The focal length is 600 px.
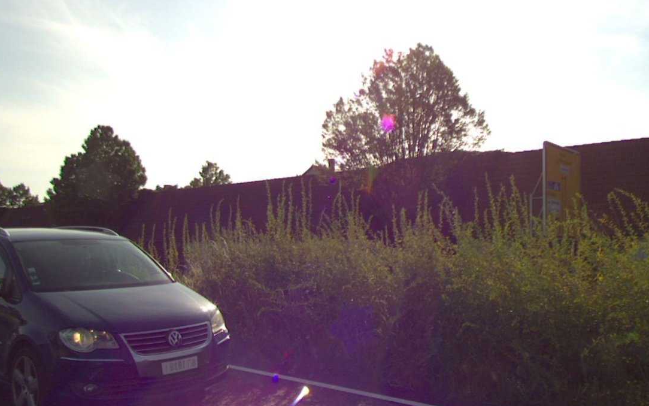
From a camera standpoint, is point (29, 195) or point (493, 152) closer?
point (493, 152)

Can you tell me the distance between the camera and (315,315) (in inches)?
302

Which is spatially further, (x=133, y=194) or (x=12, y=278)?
(x=133, y=194)

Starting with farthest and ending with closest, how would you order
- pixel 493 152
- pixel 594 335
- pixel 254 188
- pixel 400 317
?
pixel 254 188 → pixel 493 152 → pixel 400 317 → pixel 594 335

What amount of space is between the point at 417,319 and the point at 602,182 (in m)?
21.1

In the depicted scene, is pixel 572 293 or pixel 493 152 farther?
pixel 493 152

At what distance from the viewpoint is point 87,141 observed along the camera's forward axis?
48881 millimetres

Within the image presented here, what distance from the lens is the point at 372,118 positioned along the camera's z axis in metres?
28.0

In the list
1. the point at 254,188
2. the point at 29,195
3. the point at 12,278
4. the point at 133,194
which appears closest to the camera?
the point at 12,278

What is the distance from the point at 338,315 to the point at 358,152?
20.7 meters

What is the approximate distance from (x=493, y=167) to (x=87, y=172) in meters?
35.1

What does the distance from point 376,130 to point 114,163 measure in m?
27.3

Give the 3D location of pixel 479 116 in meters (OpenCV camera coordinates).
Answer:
(7.30, -3.94, 28.61)

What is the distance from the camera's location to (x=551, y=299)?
582 centimetres

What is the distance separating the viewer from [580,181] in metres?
19.5

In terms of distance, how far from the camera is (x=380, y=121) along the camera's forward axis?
28348mm

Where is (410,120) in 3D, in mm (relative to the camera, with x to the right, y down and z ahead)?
(4088, -3801, 28790)

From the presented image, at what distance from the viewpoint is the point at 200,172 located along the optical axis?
58.6 m

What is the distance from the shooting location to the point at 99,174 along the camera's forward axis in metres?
46.9

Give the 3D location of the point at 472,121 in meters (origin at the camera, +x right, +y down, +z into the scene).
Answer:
(6.95, -3.73, 28.60)

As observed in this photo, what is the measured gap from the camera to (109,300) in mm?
6662

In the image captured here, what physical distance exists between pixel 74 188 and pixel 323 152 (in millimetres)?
23728

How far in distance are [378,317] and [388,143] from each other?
2001cm
